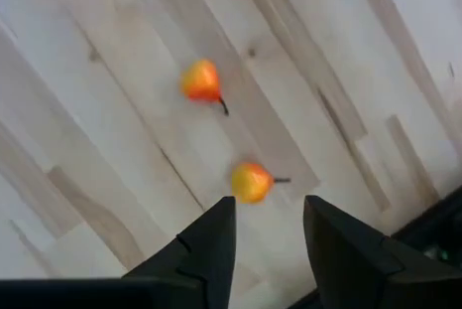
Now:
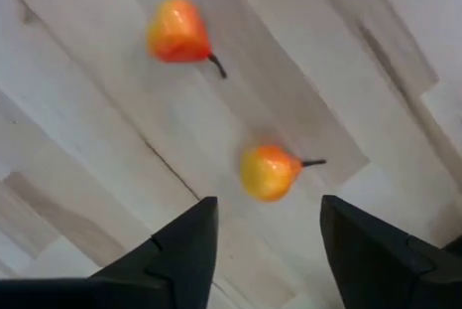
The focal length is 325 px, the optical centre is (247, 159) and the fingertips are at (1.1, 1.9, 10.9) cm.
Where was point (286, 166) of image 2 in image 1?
[265, 179]
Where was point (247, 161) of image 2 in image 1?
[237, 173]
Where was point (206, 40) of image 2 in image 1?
[219, 89]
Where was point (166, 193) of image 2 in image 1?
[173, 194]
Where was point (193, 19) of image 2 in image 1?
[214, 74]
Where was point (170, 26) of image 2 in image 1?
[199, 77]
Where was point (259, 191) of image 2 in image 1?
[244, 196]
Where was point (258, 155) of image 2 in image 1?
[246, 169]
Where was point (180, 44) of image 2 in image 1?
[204, 89]
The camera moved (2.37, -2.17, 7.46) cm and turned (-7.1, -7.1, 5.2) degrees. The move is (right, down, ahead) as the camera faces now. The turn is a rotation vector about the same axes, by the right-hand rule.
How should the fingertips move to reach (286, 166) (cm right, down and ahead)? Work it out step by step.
In image 1: (265, 179)
Lens distortion: small
Corrected for the turn = (265, 179) rotated by (7.1, 7.1, -5.2) degrees = (306, 135)
Parallax in y = 135 - 166 = -31 px
Pixels from centre = 135 - 159 = -24 px
Depth = (focal length × move down - pixels from centre × move ahead) / parallax = (325 × (-2.17) - (-24) × 7.46) / (-31) = (-705.25 - (-179.04)) / (-31) = -526.21 / (-31) = 17.0 cm
Right of the camera = (x - centre x) × depth / focal length = (286 - 247) × 17.0 / 325 = 2.0 cm
Down from the camera = (y - centre y) × depth / focal length = (166 - 159) × 17.0 / 325 = 0.4 cm
Offset = (right, down, depth) - fingertips = (2.0, 0.4, 17.0) - (1.1, 1.9, 10.9) = (0.9, -1.5, 6.1) cm
Is that point where the fingertips would close? no
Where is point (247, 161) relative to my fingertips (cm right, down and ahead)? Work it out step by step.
In image 1: (237, 173)
Lens distortion: small
Corrected for the turn = (237, 173) rotated by (7.1, 7.1, -5.2) degrees = (277, 132)
Parallax in x = 277 - 247 = 30 px
Pixels from centre = 277 - 247 = 30 px
Depth = (focal length × move right - pixels from centre × move ahead) / parallax = (325 × 2.37 - 30 × 7.46) / 30 = (770.25 - 223.8) / 30 = 546.45 / 30 = 18.2 cm
Right of the camera = (x - centre x) × depth / focal length = (247 - 247) × 18.2 / 325 = 0.0 cm
Down from the camera = (y - centre y) × depth / focal length = (161 - 159) × 18.2 / 325 = 0.1 cm
Offset = (right, down, depth) - fingertips = (0.0, 0.1, 18.2) - (1.1, 1.9, 10.9) = (-1.1, -1.8, 7.3) cm
Is that point where the fingertips would close? no
